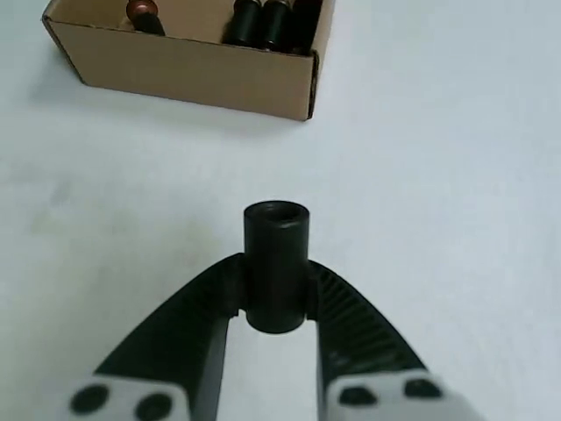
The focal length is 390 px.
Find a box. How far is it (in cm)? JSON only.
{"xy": [175, 67], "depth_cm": 22.7}
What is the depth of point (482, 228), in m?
0.22
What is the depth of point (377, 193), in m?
0.23
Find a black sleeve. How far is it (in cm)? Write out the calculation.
Position in the image: (276, 264)
Endpoints: (277, 201), (277, 333)
Size in the image = 333 - 201 = 132 px
Physical size ~ 4.2 cm
Distance from the camera = focal length * physical size / size in the image = 390 * 4.2 / 132 = 12.4 cm
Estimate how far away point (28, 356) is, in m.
0.18
